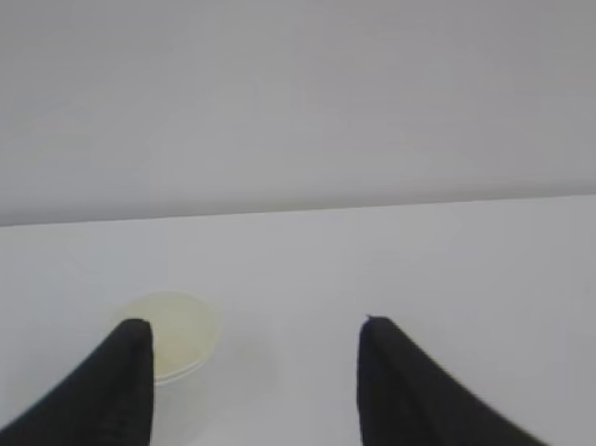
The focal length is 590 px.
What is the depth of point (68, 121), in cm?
54.3
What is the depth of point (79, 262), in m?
0.535
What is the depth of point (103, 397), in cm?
8.9
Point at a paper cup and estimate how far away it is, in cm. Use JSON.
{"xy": [177, 352], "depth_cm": 36.2}
